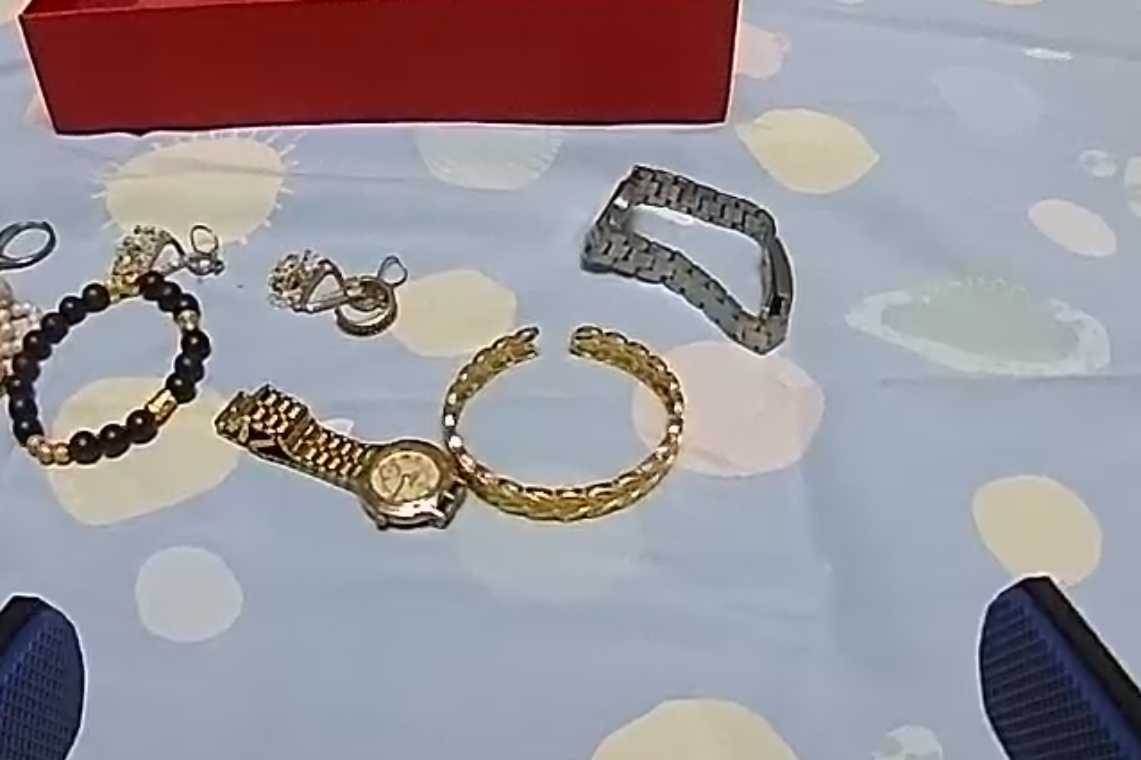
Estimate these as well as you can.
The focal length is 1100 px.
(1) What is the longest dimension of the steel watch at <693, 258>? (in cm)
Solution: About 6.2 centimeters, I think.
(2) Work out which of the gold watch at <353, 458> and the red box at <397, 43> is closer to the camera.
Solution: The nearer one is the gold watch.
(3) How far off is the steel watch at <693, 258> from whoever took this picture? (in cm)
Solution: The camera is 30.9 centimeters from the steel watch at <693, 258>.
